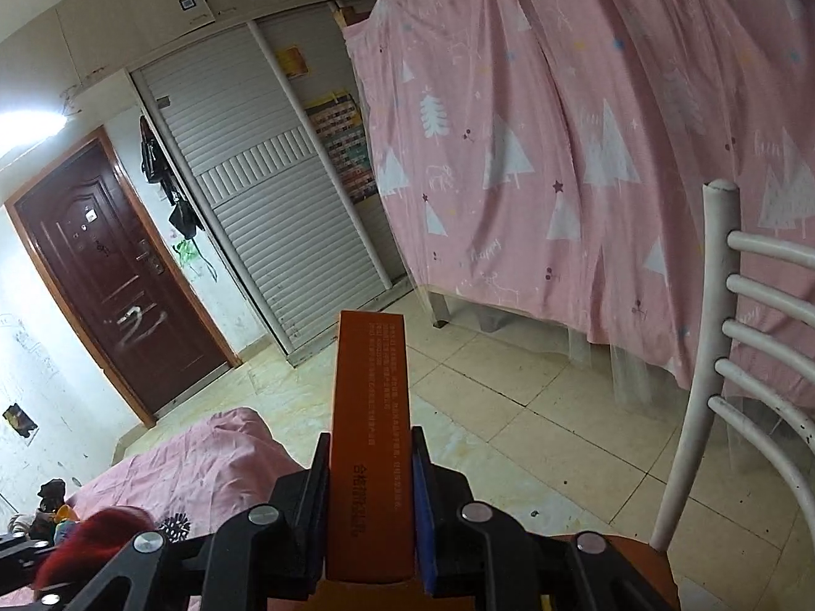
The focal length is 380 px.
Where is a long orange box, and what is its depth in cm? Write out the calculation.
Pixel: (371, 423)
Endpoints: (330, 446), (411, 446)
Span in pixels = 411 − 330 = 81 px
Actual span ≈ 2.3 cm
Distance = focal length × actual span ÷ span in pixels = 380 × 2.3 ÷ 81 = 10.8 cm
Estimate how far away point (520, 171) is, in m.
0.976
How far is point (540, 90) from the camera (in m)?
0.773
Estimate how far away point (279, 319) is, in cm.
211.2
